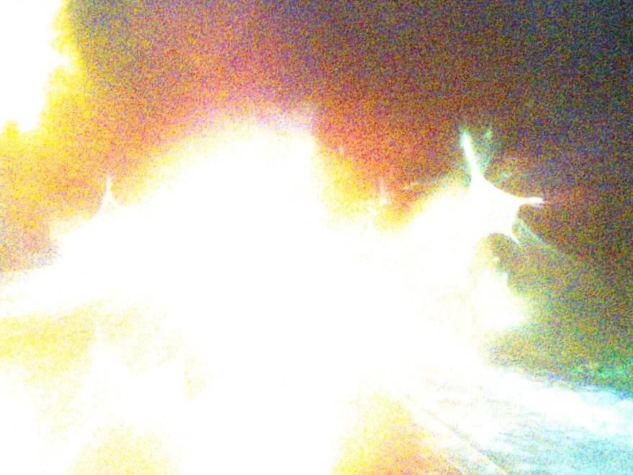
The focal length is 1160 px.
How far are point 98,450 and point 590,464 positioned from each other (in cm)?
394

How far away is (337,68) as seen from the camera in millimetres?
52208

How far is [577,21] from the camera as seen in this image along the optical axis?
2626cm

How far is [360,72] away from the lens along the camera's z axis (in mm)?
50663

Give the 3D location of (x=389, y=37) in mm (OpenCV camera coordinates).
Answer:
(3109, -8120, 50095)

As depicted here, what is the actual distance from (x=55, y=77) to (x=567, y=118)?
41.0 feet

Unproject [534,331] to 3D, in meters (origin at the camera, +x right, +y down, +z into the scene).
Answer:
(4.12, 1.69, 22.16)

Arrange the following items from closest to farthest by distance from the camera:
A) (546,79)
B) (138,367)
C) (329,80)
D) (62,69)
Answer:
(138,367) < (546,79) < (62,69) < (329,80)

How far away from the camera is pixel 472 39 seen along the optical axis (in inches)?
1952

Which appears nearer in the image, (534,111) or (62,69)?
(534,111)

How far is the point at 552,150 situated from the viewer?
25.8 m

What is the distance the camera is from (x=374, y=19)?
2035 inches

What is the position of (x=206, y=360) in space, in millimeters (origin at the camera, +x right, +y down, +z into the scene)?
(-1464, 1544, 15254)

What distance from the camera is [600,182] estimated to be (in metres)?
24.3

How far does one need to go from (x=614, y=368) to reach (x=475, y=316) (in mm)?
10232

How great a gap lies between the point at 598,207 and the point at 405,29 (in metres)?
25.2

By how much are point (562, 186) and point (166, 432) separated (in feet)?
55.8

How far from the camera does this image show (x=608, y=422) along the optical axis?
10.7m

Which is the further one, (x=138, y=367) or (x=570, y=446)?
(x=138, y=367)

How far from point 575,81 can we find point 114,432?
57.7 ft

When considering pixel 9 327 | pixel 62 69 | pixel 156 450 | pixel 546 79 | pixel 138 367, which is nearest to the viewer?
pixel 156 450

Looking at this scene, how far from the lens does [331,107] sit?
50099 millimetres
